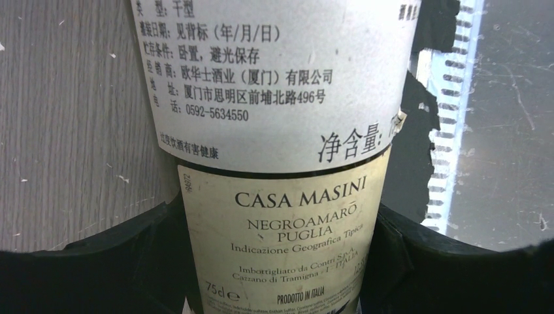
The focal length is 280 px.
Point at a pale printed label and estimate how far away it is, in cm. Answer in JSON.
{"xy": [281, 231], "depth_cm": 6.6}
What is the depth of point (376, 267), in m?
0.094
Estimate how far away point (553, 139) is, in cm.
24.0
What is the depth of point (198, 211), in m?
0.072
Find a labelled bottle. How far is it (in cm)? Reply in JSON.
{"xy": [276, 73], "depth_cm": 5.0}
